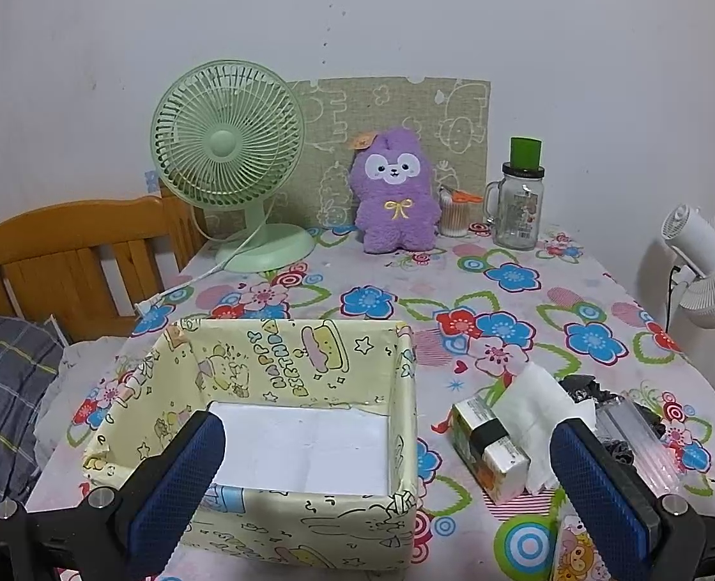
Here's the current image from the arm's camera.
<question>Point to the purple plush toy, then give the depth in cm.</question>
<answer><395, 192>, 61 centimetres</answer>
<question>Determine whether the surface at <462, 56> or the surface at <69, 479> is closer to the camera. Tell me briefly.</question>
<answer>The surface at <69, 479>, by the look of it.</answer>
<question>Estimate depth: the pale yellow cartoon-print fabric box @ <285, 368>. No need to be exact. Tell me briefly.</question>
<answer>About 31 centimetres from the camera.</answer>
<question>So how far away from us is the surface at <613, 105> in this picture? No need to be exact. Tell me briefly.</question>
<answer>About 62 centimetres from the camera.</answer>
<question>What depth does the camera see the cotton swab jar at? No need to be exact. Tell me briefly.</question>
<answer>It's about 67 centimetres away.</answer>
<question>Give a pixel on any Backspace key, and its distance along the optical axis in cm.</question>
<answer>I'd need a view that shows the Backspace key, and this one doesn't.</answer>
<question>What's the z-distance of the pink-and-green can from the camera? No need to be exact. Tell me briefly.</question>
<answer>The camera can't see the pink-and-green can from here.</answer>
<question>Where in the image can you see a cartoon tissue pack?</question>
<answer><576, 557></answer>
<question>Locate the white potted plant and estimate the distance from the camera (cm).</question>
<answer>I can't see the white potted plant here.</answer>
